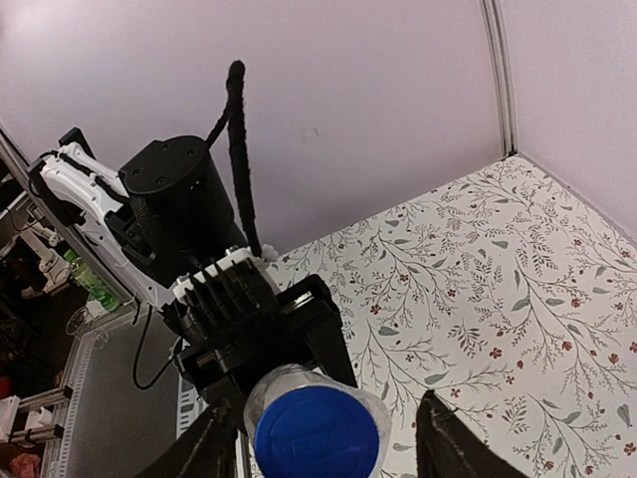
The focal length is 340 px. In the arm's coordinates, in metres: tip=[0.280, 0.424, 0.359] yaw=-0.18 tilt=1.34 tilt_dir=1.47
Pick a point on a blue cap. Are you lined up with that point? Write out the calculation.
Blue cap: at (317, 432)
Going straight down, the gripper lands: below the picture
Offset right in the picture ≈ 0.006 m
Offset up in the picture ≈ -0.015 m, ignoring height (the point only appears above the landing spot because of the viewpoint)
Picture right, in the arm's axes = (cos(yaw), sin(yaw)) = (cos(-0.18), sin(-0.18)) = (0.984, -0.179)
Picture up, in the arm's axes = (-sin(yaw), cos(yaw)) = (0.179, 0.984)
Move = offset right × picture right + offset up × picture up = 0.006 × (0.984, -0.179) + (-0.015) × (0.179, 0.984) = (0.003, -0.016) m
New position = tip + move = (0.280, 0.424) + (0.003, -0.016) = (0.283, 0.408) m
Length of the move = √(0.003² + (-0.016)²) = 0.016 m
Lined up (within 0.02 m)? 0.016 < 0.02, so yes
